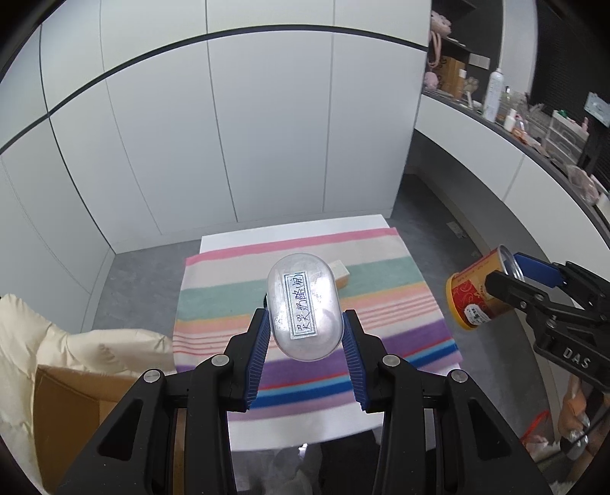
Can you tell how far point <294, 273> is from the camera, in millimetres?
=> 122 millimetres
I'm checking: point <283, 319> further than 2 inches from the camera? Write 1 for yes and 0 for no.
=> 1
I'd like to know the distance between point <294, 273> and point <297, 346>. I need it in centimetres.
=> 3.7 centimetres
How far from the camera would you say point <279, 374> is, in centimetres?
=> 39.7 centimetres
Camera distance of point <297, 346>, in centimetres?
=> 10.9 centimetres
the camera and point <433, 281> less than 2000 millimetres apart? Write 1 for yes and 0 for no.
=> 1
